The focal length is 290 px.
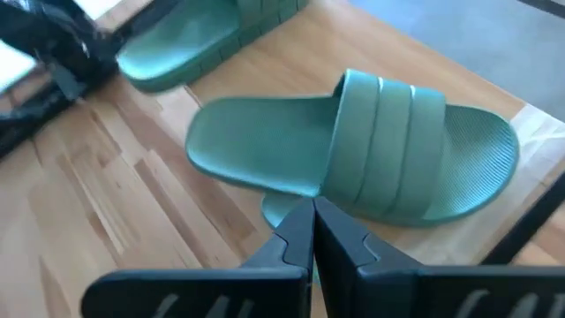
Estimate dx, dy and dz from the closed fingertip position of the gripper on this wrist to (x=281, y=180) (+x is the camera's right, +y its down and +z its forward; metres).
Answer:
(-0.016, -0.002, 0.119)

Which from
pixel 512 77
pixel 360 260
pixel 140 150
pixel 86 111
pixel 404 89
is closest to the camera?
pixel 360 260

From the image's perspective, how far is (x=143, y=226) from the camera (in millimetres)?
432

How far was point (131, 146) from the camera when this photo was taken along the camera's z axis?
498mm

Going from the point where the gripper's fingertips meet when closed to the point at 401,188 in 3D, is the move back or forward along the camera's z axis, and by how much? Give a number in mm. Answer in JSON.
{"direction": "forward", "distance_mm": 78}

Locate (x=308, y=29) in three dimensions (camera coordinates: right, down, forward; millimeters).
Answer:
(23, -144, 317)

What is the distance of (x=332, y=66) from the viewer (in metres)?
0.291

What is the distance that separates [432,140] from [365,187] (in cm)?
5.5

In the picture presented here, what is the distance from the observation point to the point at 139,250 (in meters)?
0.418

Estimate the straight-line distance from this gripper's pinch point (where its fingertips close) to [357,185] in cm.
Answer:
8.5

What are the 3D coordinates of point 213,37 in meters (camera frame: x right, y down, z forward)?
(-0.082, -0.135, 0.315)

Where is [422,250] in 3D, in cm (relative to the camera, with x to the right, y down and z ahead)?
(9.9, 6.7, 21.1)

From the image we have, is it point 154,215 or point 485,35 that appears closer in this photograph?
point 154,215

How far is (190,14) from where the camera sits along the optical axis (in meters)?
0.339

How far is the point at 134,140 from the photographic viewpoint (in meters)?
0.500

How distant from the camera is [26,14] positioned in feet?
1.425

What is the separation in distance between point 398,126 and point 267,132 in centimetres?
10.8

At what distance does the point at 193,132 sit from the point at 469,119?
227mm

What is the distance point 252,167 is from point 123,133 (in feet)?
1.264

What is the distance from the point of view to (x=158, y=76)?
0.310 metres

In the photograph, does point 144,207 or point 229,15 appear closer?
point 229,15

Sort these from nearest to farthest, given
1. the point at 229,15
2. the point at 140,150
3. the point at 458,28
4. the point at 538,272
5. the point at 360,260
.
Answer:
1. the point at 538,272
2. the point at 360,260
3. the point at 229,15
4. the point at 140,150
5. the point at 458,28

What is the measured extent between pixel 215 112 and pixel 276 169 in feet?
0.271

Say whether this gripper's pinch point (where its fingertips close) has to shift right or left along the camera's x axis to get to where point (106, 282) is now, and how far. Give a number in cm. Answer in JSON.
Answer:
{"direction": "left", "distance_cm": 3.3}

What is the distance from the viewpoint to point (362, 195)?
189 millimetres

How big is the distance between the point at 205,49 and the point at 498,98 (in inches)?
11.25

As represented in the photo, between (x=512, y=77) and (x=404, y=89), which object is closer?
(x=404, y=89)
